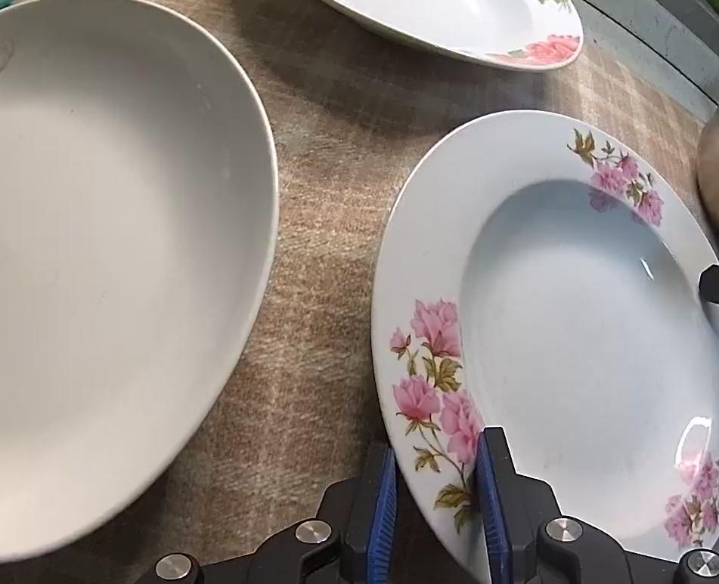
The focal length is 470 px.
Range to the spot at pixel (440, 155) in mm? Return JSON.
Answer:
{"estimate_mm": 145}
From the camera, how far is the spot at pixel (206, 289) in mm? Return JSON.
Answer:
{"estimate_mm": 124}
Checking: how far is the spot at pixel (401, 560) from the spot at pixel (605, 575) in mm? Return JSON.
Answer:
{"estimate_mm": 86}
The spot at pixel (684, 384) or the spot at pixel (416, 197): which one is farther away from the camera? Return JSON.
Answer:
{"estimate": "spot at pixel (684, 384)"}
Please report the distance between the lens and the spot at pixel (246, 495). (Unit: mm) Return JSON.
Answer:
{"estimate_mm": 123}
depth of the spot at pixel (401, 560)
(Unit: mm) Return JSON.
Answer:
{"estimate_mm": 129}
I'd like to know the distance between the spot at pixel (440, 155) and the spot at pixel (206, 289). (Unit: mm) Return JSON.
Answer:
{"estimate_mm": 83}
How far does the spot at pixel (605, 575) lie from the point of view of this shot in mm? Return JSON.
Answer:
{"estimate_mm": 57}
